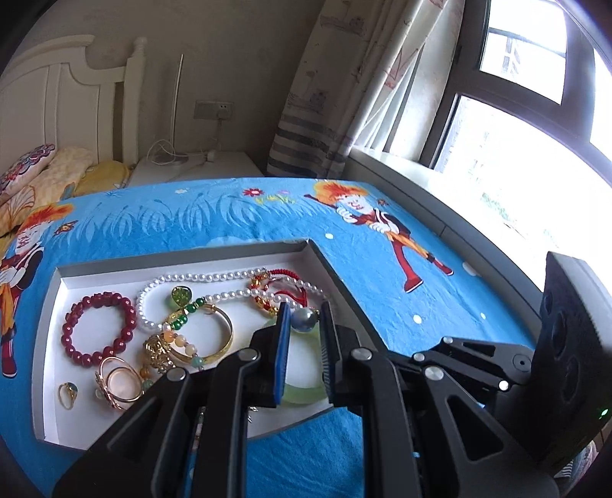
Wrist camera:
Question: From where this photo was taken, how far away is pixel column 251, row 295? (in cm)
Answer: 21.9

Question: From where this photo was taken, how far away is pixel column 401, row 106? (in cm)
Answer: 67.2

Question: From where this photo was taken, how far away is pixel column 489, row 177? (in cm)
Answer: 69.2

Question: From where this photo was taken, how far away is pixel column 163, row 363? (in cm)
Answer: 13.1

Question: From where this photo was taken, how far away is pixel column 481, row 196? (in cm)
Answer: 74.3

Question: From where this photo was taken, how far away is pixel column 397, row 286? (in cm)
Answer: 29.0

